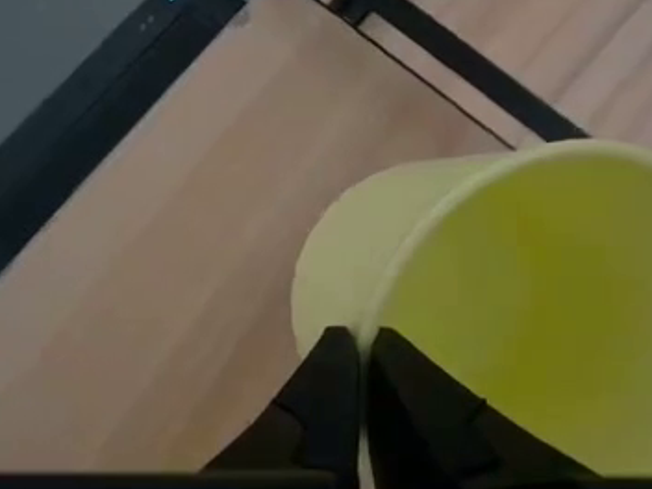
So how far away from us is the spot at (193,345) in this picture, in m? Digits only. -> 0.208
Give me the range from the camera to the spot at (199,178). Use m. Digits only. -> 0.214
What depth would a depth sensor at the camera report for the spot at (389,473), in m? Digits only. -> 0.085
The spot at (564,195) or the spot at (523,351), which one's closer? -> spot at (564,195)
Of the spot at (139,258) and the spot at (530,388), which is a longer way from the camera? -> spot at (139,258)
